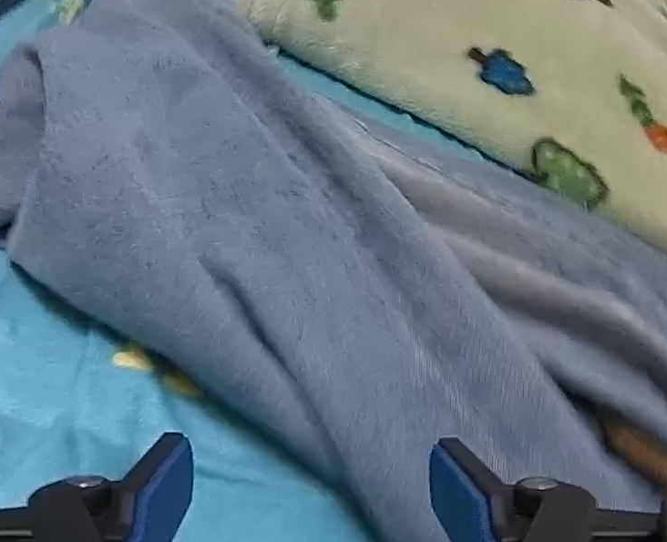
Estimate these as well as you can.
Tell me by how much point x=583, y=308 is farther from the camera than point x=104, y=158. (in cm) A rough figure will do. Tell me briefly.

9 cm more distance.

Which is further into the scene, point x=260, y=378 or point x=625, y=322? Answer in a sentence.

The farther one is point x=625, y=322.

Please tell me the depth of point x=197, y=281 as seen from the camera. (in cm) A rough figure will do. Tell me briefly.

Depth: 24 cm.

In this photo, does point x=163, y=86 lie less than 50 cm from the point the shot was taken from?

yes

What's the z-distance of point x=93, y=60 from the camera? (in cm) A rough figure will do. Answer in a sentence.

It's about 27 cm away.

